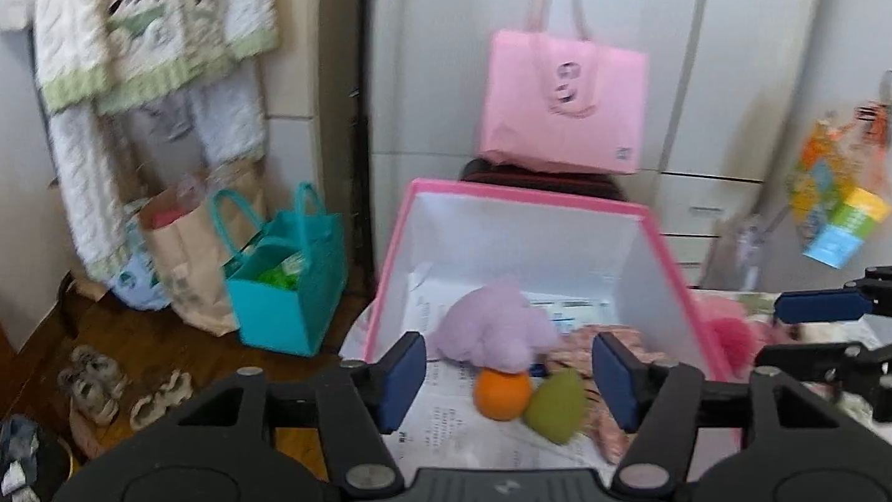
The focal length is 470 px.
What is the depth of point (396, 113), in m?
0.980
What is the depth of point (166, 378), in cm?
90.8
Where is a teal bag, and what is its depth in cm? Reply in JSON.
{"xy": [283, 291], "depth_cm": 81.1}
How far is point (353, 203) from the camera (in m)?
1.275
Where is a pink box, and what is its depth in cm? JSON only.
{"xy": [526, 198], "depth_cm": 38.9}
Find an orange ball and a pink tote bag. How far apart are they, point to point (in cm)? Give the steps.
Orange ball: at (501, 392), depth ≈ 30.4 cm
Pink tote bag: at (566, 107), depth ≈ 88.1 cm
Difference in the image plane ≈ 37.5 cm
Depth difference = 88.1 − 30.4 = 57.7 cm
Total distance = √(difference in the image plane² + depth difference²) = √(37.5² + 57.7²) = 68.8 cm
